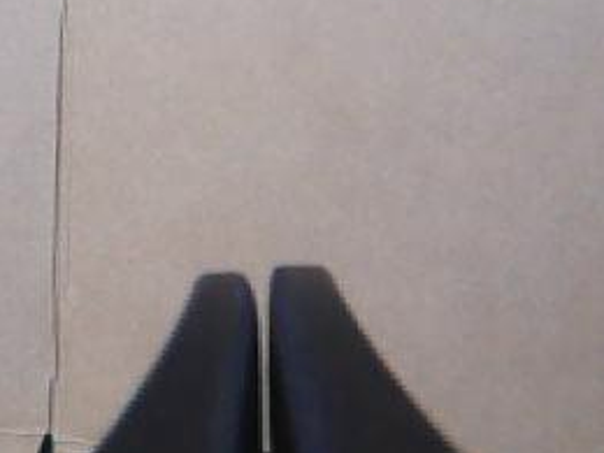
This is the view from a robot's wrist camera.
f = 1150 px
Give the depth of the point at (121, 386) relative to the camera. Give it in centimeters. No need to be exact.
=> Somewhere near 31 cm.
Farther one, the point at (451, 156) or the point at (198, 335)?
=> The point at (451, 156) is further away.
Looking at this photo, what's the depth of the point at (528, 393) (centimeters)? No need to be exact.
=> 27 cm from the camera.
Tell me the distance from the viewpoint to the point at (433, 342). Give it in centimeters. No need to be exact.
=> That's 28 cm.
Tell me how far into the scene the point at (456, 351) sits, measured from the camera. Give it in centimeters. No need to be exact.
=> Estimated at 28 cm.
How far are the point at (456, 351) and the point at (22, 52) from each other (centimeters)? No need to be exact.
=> roughly 15 cm
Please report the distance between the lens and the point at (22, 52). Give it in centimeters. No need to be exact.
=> About 33 cm.
